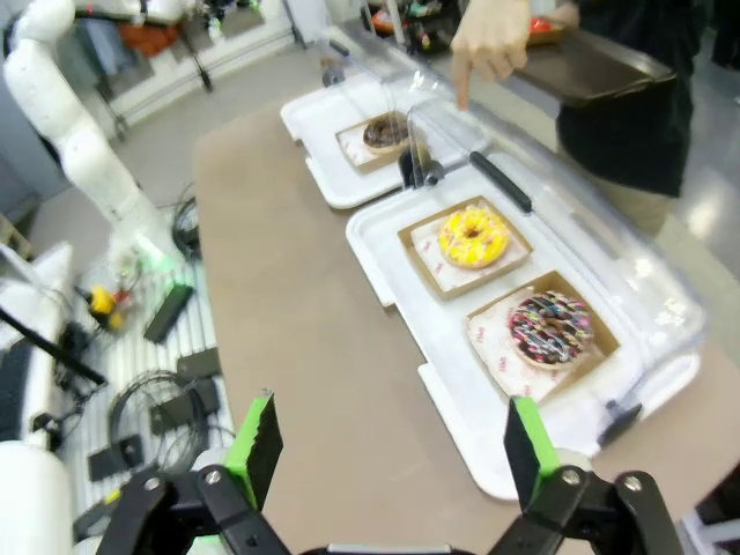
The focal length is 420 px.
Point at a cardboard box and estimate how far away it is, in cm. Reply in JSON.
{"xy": [487, 274], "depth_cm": 51.2}
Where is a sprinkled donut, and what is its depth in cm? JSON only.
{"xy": [550, 328], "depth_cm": 43.2}
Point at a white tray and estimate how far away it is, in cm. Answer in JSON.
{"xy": [471, 405], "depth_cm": 44.0}
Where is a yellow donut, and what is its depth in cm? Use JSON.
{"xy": [474, 236], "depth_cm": 56.1}
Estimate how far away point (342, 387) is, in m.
0.497
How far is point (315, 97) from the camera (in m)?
0.927
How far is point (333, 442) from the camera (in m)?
0.459
